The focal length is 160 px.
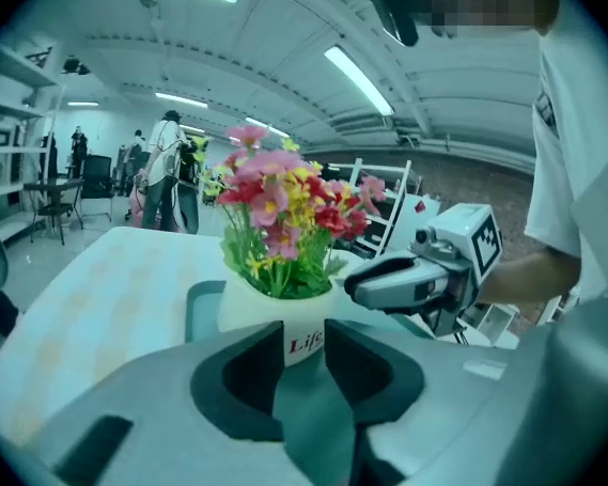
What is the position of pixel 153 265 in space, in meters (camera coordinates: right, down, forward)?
(-0.235, 0.036, 0.195)

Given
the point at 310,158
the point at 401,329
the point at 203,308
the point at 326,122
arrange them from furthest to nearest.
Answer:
the point at 310,158 → the point at 326,122 → the point at 401,329 → the point at 203,308

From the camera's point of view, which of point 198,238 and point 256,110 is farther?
point 256,110

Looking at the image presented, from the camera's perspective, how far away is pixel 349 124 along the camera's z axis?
2.670 meters

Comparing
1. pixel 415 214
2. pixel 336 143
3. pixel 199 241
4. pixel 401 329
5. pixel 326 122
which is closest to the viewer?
pixel 401 329

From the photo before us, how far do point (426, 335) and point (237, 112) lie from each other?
17.292 feet

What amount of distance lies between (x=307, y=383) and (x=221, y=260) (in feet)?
0.848

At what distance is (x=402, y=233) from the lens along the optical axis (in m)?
2.134

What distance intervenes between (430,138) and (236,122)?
4.928 metres

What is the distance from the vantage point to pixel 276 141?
439.0 centimetres

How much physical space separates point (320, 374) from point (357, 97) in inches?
130.78

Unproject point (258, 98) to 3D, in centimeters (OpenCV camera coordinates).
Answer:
(-100.1, -320.0, 277.0)

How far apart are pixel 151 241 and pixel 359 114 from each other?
3.491m

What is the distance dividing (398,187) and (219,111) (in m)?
4.582

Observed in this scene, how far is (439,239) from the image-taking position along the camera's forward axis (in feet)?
0.544

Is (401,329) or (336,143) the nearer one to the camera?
(401,329)

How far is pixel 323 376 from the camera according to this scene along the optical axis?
126 millimetres

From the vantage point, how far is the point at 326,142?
4112mm

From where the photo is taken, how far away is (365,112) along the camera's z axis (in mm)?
2305

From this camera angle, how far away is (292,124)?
3791 millimetres

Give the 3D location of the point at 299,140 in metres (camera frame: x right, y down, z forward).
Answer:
(-0.123, -3.207, 4.527)

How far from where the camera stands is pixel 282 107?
301.1 cm
